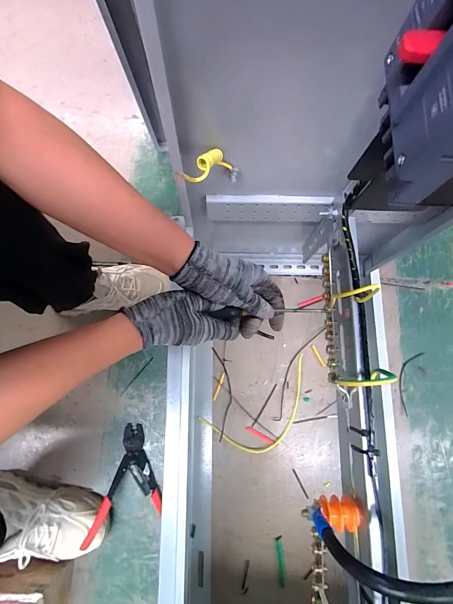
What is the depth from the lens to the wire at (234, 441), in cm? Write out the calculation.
Edges: (198, 419), (302, 356)
Actual size across the line of sight ≈ 24.4 cm
Apparent size = √((302 − 198)² + (419 − 356)²) = 122 px
Focal length ≈ 310 px
Distance from the camera = focal length × actual size ÷ apparent size = 310 × 24.4 ÷ 122 = 62.0 cm
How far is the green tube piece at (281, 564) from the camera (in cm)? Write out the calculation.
Edges: (278, 536), (283, 587)
Actual size across the line of sight ≈ 9.5 cm
Apparent size = √((283 − 278)² + (587 − 536)²) = 51 px
Distance from the camera = focal length × actual size ÷ apparent size = 310 × 9.5 ÷ 51 = 57.7 cm
